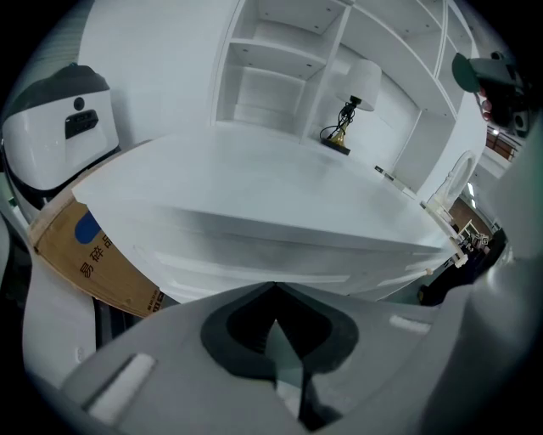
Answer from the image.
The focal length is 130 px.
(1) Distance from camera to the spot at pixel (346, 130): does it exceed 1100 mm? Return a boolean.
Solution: False
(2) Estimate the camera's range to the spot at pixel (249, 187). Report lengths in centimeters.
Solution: Approx. 9.8 cm.
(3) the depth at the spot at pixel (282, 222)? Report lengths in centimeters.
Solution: Approx. 7.6 cm.
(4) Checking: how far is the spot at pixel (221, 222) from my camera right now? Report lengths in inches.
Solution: Approx. 2.8 in.
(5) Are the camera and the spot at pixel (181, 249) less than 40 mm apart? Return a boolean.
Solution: False
